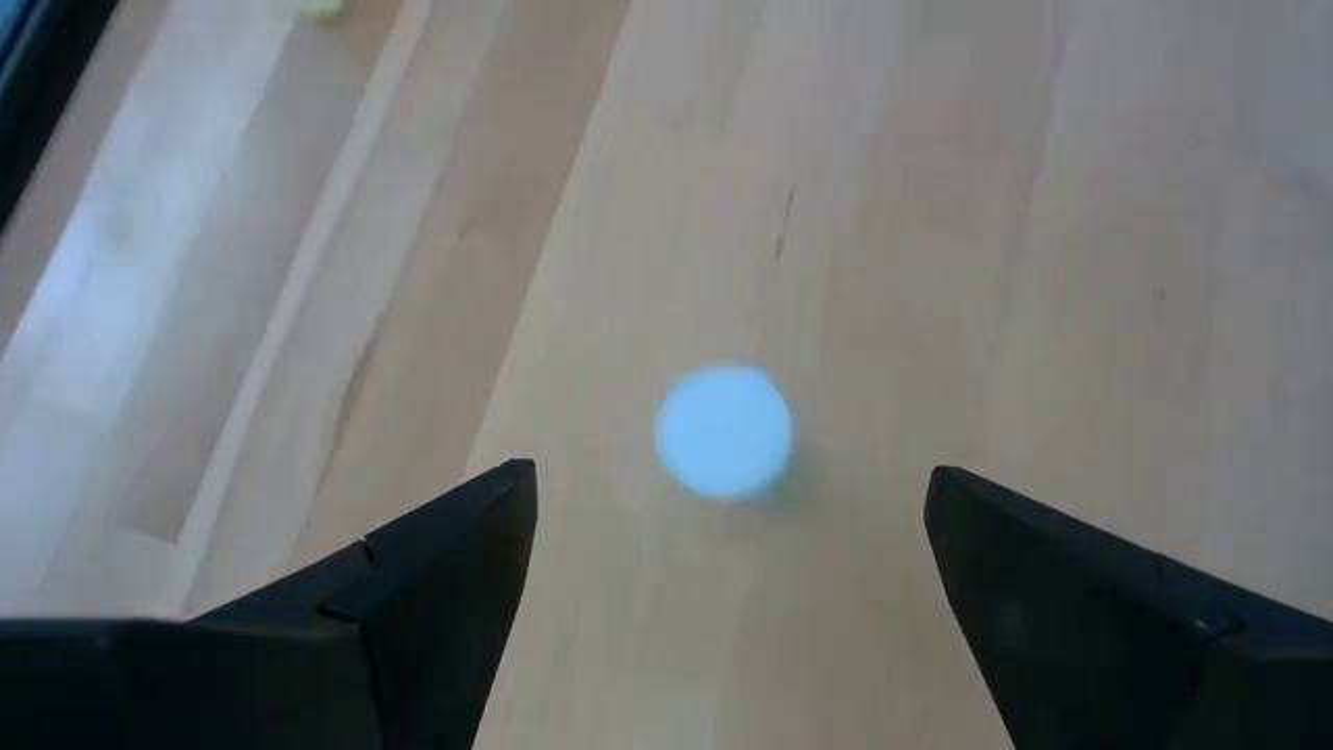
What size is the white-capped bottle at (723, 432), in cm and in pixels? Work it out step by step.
Real size: about 2.8 cm
Opposite edges: (655, 432), (794, 432)
Size in the image = 794 - 655 = 139 px
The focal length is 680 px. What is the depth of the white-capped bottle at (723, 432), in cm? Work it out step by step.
Distance from the camera = focal length * real size / size in the image = 680 * 2.8 / 139 = 13.7 cm
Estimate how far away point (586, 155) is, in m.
0.23
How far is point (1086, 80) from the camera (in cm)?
19.4
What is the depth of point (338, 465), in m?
0.22
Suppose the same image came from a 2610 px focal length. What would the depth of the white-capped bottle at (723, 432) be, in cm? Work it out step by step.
Distance from the camera = focal length * real size / size in the image = 2610 * 2.8 / 139 = 52.6 cm
